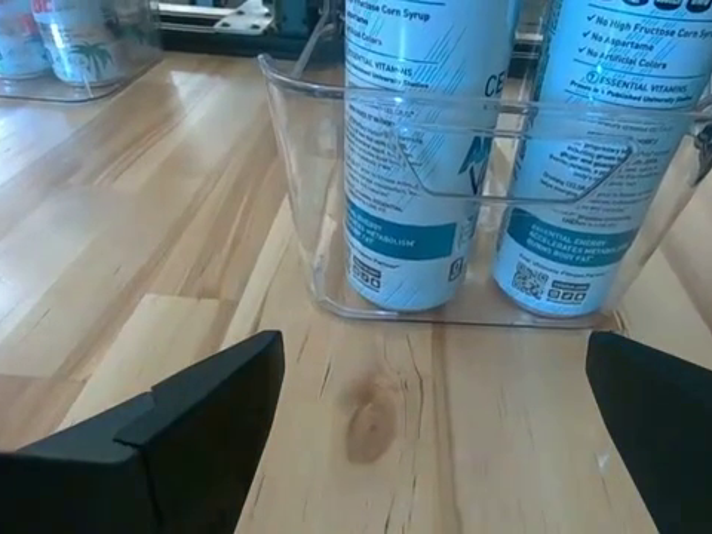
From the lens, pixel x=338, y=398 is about 18.4 cm away.
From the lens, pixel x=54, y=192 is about 29.5 cm away.
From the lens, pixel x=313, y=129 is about 16.8 cm away.
